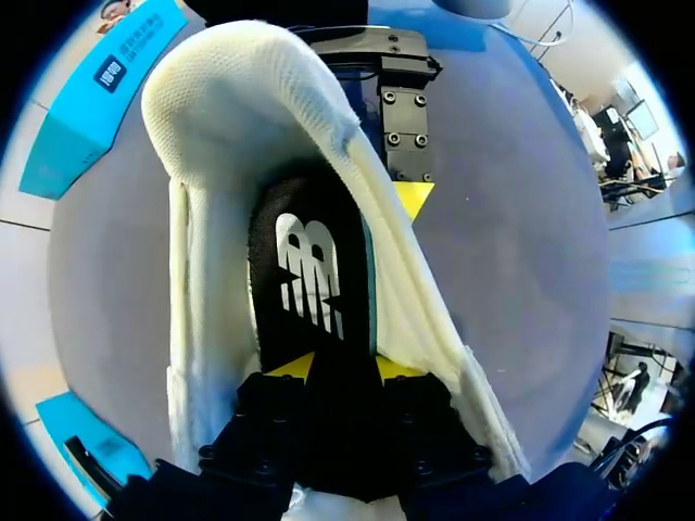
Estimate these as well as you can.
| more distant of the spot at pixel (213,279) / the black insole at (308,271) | black insole at (308,271) |
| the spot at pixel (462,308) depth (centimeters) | 13.8 |
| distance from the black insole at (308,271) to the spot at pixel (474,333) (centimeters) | 12.1 |
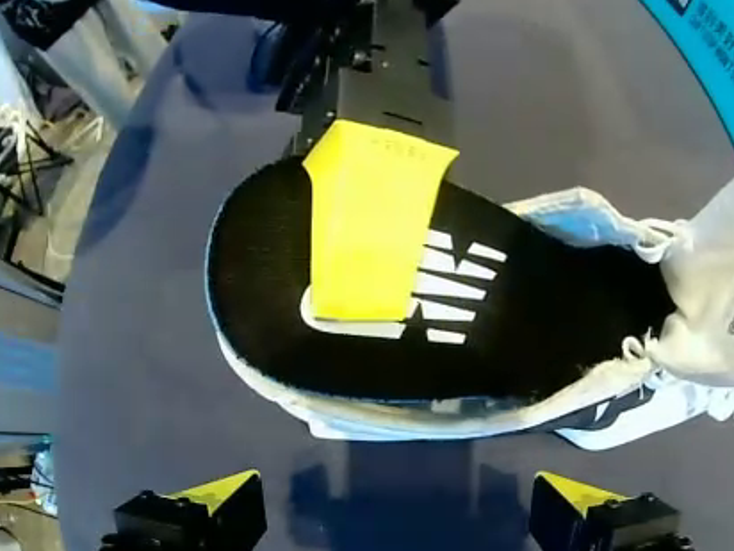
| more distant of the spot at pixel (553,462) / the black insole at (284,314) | spot at pixel (553,462) |
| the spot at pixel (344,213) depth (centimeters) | 7.1 |
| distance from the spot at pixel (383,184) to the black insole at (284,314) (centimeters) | 3.3 |
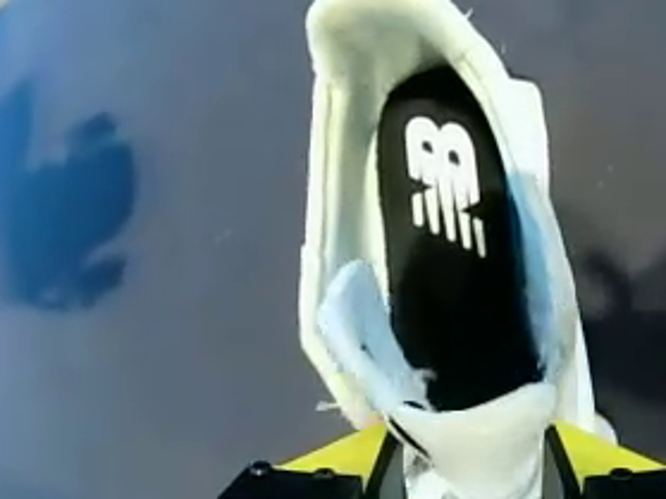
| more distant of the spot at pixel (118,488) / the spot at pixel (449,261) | spot at pixel (118,488) |
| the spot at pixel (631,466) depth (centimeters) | 8.2 |
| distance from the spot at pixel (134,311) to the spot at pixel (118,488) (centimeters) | 13.6 |
